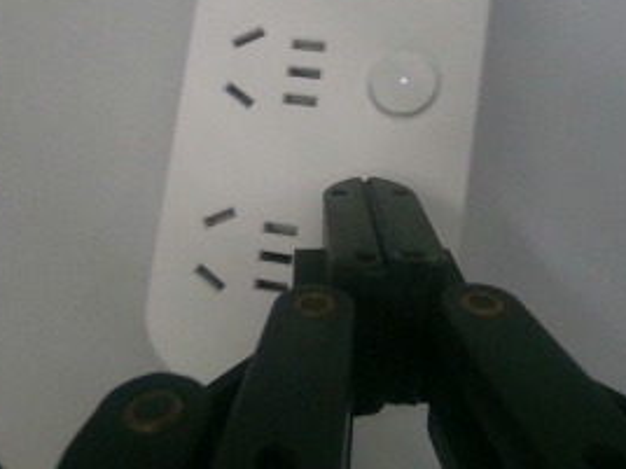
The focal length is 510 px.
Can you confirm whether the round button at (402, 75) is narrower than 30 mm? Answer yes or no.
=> yes
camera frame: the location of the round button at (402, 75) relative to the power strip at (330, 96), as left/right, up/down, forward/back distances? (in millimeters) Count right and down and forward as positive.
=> 15, -4, -3
